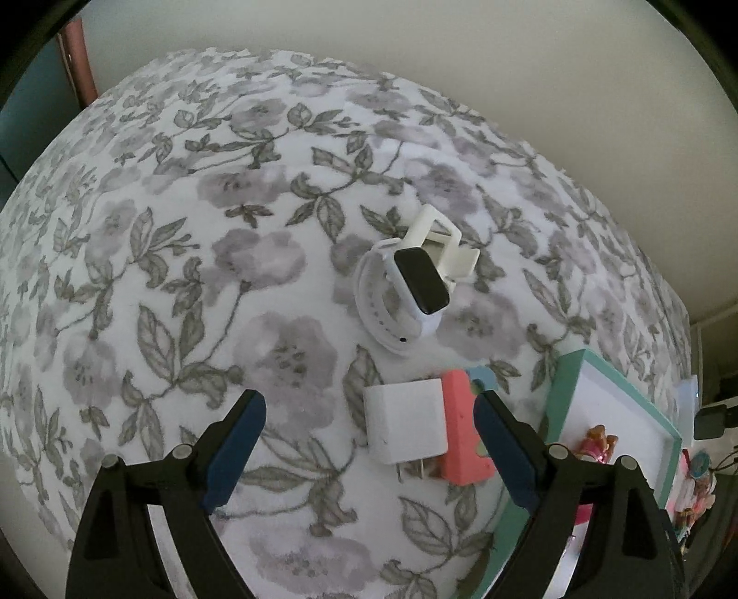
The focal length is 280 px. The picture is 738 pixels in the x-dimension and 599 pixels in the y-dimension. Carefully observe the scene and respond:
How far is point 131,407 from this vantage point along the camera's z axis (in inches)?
5.24

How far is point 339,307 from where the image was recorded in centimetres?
17.8

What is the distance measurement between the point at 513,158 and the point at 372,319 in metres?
0.27

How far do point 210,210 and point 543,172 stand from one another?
364 millimetres

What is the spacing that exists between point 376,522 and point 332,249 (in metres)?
0.18

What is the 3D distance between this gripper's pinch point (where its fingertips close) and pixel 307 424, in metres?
0.05

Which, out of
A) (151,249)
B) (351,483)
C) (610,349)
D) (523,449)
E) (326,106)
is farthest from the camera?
(326,106)

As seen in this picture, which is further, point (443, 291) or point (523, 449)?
point (443, 291)

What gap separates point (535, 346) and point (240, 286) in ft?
0.72

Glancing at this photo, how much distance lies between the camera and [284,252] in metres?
0.18

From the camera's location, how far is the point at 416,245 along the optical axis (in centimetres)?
16.7

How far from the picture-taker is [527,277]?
209 mm

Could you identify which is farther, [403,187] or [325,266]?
[403,187]

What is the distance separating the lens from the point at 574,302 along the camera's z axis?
0.21 meters

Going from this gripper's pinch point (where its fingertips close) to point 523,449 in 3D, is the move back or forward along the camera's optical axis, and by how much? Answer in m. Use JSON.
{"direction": "back", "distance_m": 0.061}

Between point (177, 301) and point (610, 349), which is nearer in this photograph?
point (177, 301)

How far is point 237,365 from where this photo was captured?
15.7 centimetres

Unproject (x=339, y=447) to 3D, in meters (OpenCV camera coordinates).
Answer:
(-0.017, 0.076, 0.152)

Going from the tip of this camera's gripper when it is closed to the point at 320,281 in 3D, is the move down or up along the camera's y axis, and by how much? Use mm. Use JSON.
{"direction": "up", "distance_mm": 58}

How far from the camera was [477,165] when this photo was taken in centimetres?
24.5

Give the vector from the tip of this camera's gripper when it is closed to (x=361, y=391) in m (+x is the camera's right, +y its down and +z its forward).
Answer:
(-0.003, 0.010, 0.034)

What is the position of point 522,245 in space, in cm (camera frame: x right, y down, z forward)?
(13.5, -6.3, 21.7)

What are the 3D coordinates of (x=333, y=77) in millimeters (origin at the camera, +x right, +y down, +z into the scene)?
(-45, -313, 270)

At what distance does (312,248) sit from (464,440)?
15.5 centimetres

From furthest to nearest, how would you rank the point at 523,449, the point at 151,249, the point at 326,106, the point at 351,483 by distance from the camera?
the point at 326,106 > the point at 151,249 > the point at 351,483 > the point at 523,449

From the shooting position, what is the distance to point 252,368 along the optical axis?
15.8 cm

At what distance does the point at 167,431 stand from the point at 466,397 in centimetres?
18.5
